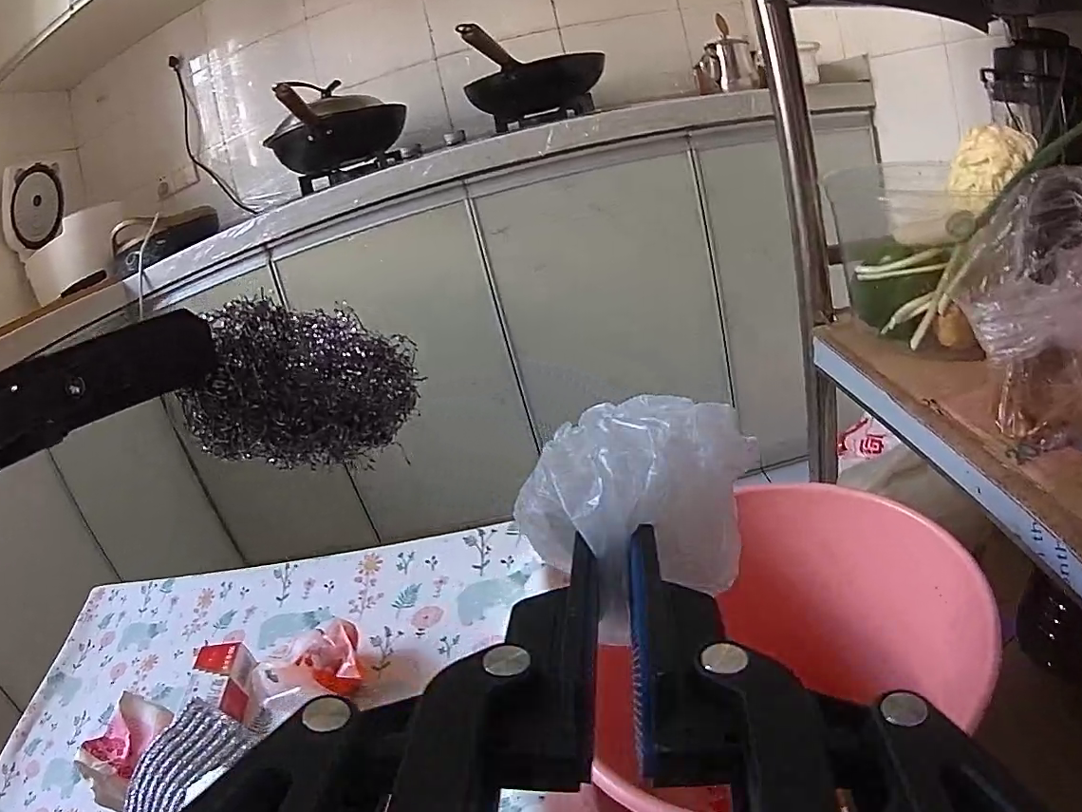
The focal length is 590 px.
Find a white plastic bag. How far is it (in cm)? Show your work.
Pixel: (663, 461)
Endpoints: (557, 567), (745, 436)
Size in the image = sqrt((745 - 557)^2 + (567 - 436)^2) = 229 px
Actual size ≈ 5.3 cm
Distance from the camera = focal length * actual size / size in the image = 590 * 5.3 / 229 = 13.7 cm
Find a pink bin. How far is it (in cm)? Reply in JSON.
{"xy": [853, 590], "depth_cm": 33.7}
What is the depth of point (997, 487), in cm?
31.6
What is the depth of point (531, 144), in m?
0.92
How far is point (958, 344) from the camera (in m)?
0.44
